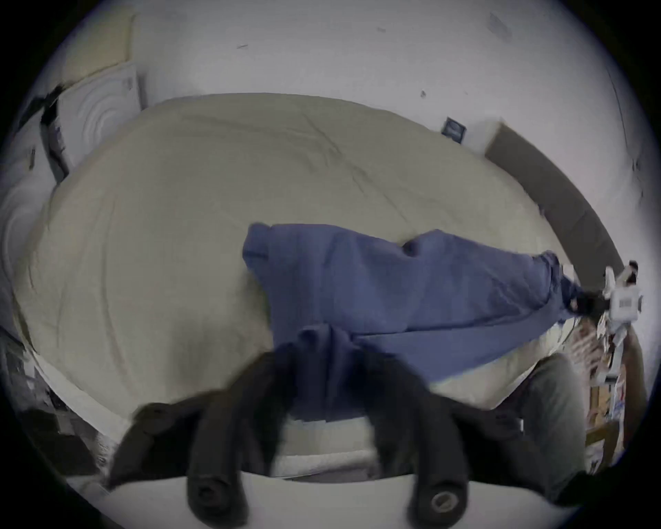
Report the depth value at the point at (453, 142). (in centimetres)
77.7 cm
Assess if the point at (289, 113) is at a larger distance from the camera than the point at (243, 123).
Yes
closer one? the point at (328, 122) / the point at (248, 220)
The point at (248, 220)
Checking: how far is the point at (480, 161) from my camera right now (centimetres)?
70.7 cm
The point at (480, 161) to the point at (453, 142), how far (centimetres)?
18.0 cm
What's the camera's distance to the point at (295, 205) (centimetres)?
19.7 cm
